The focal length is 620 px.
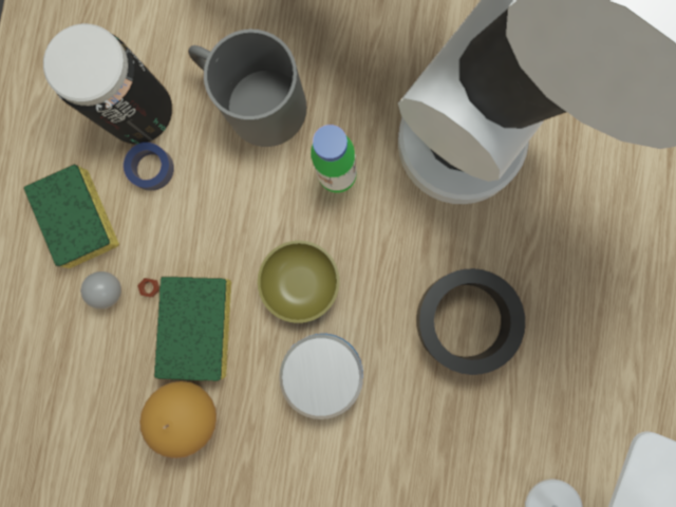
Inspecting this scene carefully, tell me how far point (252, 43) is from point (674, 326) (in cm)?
52.8

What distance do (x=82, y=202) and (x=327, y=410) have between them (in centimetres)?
33.4

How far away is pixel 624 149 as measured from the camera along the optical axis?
664mm

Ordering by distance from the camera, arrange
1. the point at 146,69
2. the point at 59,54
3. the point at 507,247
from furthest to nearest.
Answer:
1. the point at 507,247
2. the point at 146,69
3. the point at 59,54

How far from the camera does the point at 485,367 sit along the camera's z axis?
60.4cm

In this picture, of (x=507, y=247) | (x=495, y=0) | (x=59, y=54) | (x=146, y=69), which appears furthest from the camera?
(x=507, y=247)

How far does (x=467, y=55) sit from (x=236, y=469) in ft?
1.542

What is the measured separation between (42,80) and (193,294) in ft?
0.992

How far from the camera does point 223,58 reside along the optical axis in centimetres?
62.0

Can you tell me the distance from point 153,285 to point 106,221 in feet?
0.284

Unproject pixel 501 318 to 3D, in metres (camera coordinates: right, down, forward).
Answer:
(0.174, 0.069, 0.651)

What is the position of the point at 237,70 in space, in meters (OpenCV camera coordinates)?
(-0.107, -0.195, 0.662)

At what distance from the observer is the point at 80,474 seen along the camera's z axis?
26.08 inches

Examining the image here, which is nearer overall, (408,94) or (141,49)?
(408,94)

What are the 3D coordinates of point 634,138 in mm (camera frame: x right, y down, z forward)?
(148, -57, 303)

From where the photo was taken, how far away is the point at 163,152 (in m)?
0.670

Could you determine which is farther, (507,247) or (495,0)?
(507,247)

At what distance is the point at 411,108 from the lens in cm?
49.7

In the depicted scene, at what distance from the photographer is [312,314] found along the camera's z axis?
649mm

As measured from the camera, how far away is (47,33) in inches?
27.94

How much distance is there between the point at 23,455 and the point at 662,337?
688 mm

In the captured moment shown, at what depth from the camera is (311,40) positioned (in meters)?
0.693

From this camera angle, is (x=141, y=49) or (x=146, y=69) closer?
(x=146, y=69)
